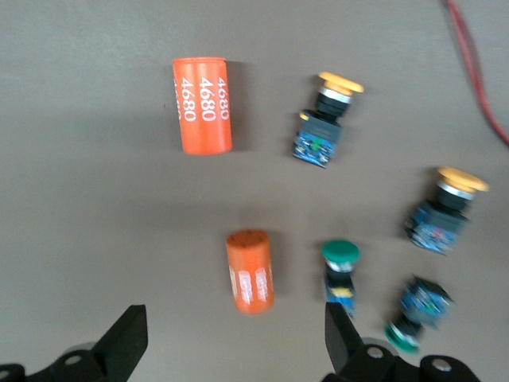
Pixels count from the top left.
> With the origin at the yellow-capped button at 338,83 and x increasing to the left in the image, is the orange cylinder at 200,79's x coordinate positive or negative?
A. positive
B. negative
A
> If x runs from the photo's left edge rightward, is the yellow-capped button at 338,83's x minus the orange cylinder at 200,79's x positive?
A. no
B. yes
B
